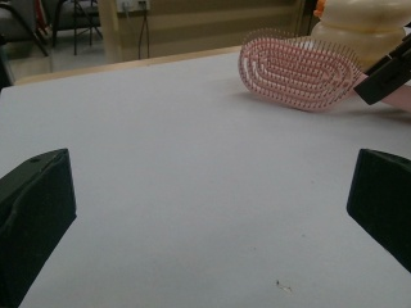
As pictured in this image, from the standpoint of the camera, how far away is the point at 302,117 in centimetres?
29.8

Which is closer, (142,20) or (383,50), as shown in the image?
(383,50)

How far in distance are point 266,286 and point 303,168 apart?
0.359ft

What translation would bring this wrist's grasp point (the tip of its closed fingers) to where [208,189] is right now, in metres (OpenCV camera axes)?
(0.002, 0.018, 0.087)

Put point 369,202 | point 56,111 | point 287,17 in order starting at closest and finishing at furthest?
point 369,202, point 56,111, point 287,17

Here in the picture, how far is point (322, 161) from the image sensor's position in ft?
0.772

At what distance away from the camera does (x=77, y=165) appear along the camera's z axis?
0.715 feet

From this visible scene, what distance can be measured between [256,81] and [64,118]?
0.694 feet

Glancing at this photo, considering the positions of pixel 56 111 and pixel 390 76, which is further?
pixel 56 111

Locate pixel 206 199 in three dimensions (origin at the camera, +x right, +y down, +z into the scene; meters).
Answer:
(0.000, 0.031, 0.193)

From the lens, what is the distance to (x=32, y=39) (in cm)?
282.3

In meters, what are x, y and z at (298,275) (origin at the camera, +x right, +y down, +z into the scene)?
(0.048, 0.064, 0.150)

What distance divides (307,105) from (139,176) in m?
0.196

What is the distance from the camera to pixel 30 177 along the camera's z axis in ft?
0.219

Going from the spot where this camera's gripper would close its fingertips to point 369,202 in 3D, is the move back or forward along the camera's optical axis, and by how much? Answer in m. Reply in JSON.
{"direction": "back", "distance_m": 0.022}

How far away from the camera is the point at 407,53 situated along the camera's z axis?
0.252 m

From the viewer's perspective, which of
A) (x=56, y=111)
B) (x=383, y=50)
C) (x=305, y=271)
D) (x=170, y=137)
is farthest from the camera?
(x=383, y=50)

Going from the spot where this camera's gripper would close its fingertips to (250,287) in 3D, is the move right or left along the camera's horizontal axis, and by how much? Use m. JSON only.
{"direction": "right", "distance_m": 0.023}

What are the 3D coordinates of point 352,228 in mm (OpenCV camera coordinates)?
(89, 46, 177)

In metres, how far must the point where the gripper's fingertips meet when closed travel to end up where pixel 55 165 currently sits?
0.057

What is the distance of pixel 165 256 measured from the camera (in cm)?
15.4

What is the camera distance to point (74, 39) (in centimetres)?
338.5

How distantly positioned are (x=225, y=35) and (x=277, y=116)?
1.556 meters

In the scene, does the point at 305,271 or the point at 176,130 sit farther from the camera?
the point at 176,130

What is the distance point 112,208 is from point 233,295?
93mm

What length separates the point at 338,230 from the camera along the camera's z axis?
0.177 meters

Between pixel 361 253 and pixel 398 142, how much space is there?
14.6 centimetres
